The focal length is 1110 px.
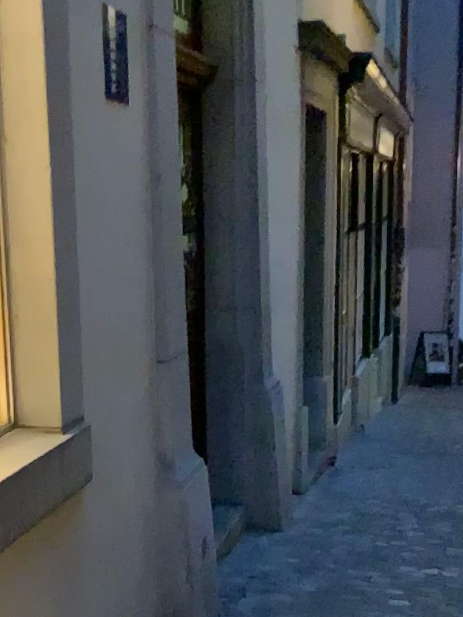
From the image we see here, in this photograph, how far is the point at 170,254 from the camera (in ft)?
13.8

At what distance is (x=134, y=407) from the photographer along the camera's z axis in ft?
12.5

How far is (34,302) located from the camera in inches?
121

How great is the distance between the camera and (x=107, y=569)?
3.52m

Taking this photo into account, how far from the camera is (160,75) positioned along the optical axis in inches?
154

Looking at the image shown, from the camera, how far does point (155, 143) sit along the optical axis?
389 centimetres

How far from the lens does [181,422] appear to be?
445cm

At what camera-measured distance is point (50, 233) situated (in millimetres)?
3117

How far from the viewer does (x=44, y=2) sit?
3.24m
